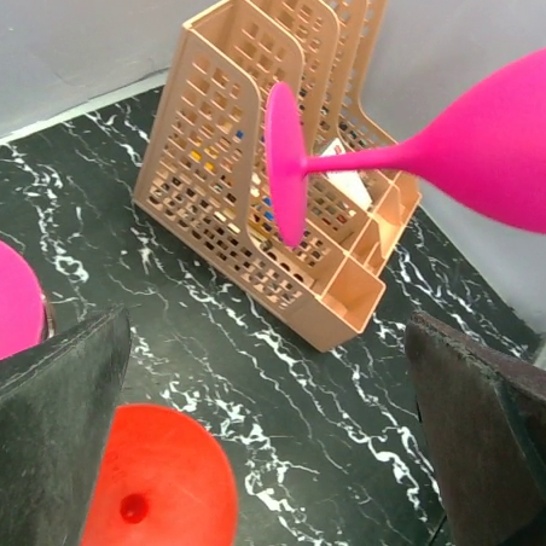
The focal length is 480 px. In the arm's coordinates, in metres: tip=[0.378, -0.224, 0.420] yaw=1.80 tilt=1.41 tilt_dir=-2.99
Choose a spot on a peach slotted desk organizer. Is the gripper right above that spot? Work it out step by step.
Peach slotted desk organizer: pixel (318, 38)
Going straight down, the gripper lands at: (99, 459)
Gap right in the picture ≈ 0.120 m
Gap up in the picture ≈ 0.401 m
Picture right, in the arm's axes = (cos(yaw), sin(yaw)) = (cos(1.80), sin(1.80)) = (-0.227, 0.974)
Picture up, in the arm's axes = (-sin(yaw), cos(yaw)) = (-0.974, -0.227)
Move = gap right × picture right + gap up × picture up = 0.120 × (-0.227, 0.974) + 0.401 × (-0.974, -0.227) = (-0.418, 0.026) m
New position = tip + move = (0.378, -0.224) + (-0.418, 0.026) = (-0.040, -0.198) m
Length of the move = √((-0.418)² + 0.026²) = 0.419 m
Lined up (within 0.02 m)? 0.419 ≥ 0.02, so no
